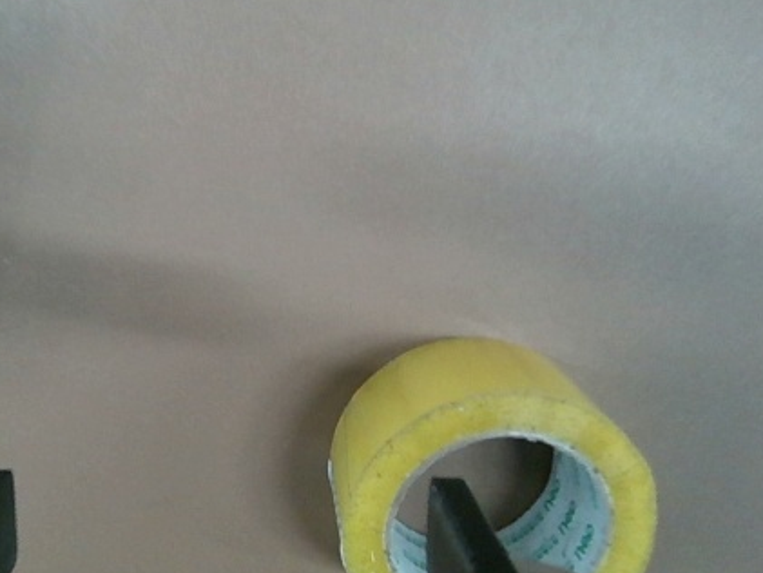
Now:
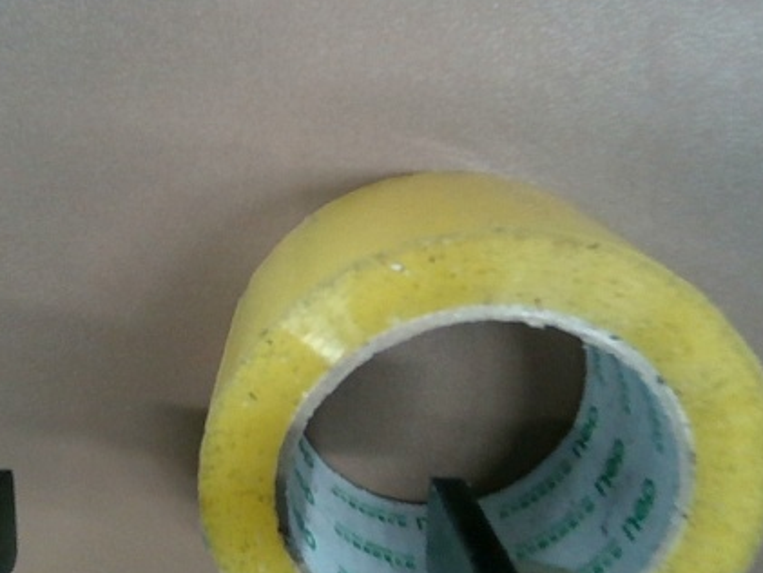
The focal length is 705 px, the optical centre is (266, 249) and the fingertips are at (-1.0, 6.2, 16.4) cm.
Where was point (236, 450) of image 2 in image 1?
[366, 504]
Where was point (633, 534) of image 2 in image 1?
[580, 556]
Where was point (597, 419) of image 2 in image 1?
[559, 488]
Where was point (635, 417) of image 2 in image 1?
[582, 489]
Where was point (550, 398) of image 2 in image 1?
[532, 476]
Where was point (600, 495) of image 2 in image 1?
[561, 534]
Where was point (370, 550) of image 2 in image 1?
[423, 567]
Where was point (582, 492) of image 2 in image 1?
[551, 532]
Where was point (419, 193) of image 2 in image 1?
[464, 356]
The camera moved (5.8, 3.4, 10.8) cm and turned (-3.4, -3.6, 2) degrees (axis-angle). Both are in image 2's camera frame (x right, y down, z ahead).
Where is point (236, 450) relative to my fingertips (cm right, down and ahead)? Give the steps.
Same point in image 1: (366, 504)
Lens distortion: small
Without the rotation = (366, 504) rotated by (3.4, 3.6, -2) degrees = (417, 456)
Parallax in x = 417 - 236 = 181 px
Pixels from centre = 417 - 266 = 151 px
Depth = (focal length * move right - pixels from centre * move ahead) / parallax = (705 * 5.8 - 151 * 10.8) / 181 = (4089 - 1630.8) / 181 = 2458.2 / 181 = 13.6 cm
Right of the camera = (x - centre x) * depth / focal length = (236 - 266) * 13.6 / 705 = -0.6 cm
Down from the camera = (y - centre y) * depth / focal length = (450 - 249) * 13.6 / 705 = 3.9 cm
Offset = (right, down, depth) - fingertips = (-0.6, 3.9, 13.6) - (-1.0, 6.2, 16.4) = (0.4, -2.3, -2.8) cm
Would closing now pinch that exact spot? no
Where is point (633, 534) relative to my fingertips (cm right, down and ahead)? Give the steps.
Same point in image 1: (580, 556)
Lens distortion: small, but the parallax is too slight for a reliable depth
Depth by eye: about 14.5 cm
Right of the camera = (x - centre x) * depth / focal length = (633 - 266) * 14.5 / 705 = 7.5 cm
Down from the camera = (y - centre y) * depth / focal length = (534 - 249) * 14.5 / 705 = 5.9 cm
Offset = (right, down, depth) - fingertips = (7.5, 5.9, 14.5) - (-1.0, 6.2, 16.4) = (8.5, -0.3, -1.9) cm
Would closing now pinch that exact spot? no
